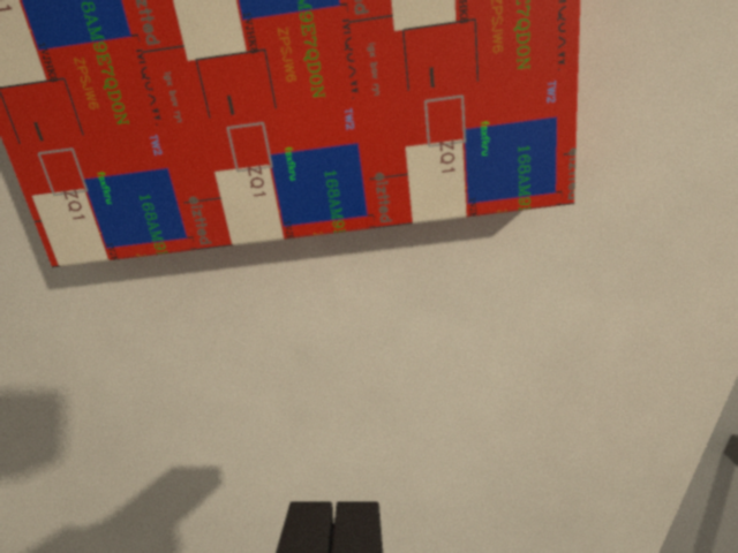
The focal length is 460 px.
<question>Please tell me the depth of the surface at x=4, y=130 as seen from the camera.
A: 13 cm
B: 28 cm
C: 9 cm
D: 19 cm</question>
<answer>A</answer>
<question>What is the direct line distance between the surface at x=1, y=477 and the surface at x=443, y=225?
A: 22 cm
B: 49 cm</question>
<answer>A</answer>
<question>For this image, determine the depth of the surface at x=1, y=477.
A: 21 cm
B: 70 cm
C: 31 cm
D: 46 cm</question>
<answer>A</answer>
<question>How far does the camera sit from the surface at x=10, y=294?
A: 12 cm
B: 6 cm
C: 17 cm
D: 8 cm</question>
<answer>C</answer>
